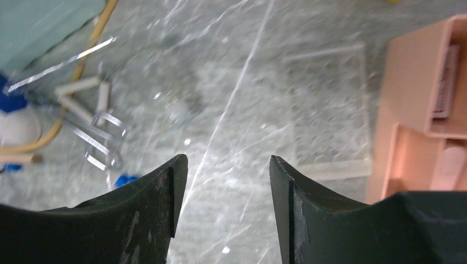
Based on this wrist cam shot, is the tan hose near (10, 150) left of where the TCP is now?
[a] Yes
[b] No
a
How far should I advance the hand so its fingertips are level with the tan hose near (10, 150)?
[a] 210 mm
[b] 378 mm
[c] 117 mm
c
